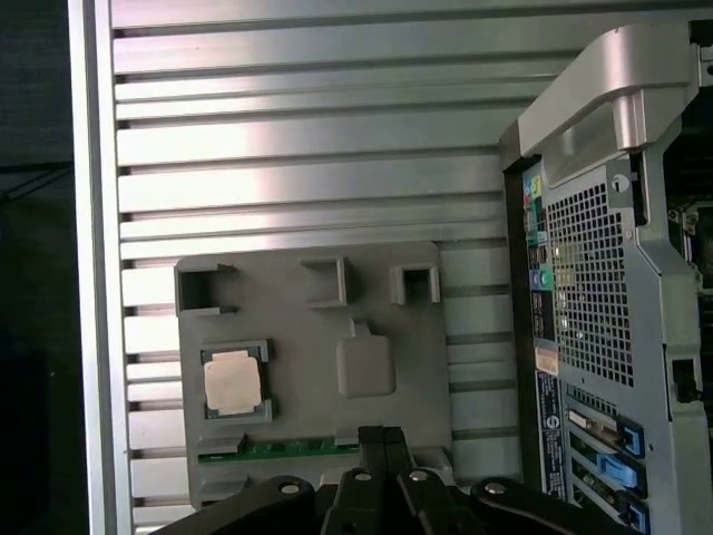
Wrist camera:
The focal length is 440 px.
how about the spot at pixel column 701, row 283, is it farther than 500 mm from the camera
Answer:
No.
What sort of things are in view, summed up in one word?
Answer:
Electronics
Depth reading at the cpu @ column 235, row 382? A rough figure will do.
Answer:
About 347 mm.
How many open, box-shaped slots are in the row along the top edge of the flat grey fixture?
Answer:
Three
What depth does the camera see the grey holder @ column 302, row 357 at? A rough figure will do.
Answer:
About 363 mm.
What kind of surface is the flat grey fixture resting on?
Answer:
A ridged metal surface
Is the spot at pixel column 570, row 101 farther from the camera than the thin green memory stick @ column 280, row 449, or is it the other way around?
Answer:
The thin green memory stick @ column 280, row 449.
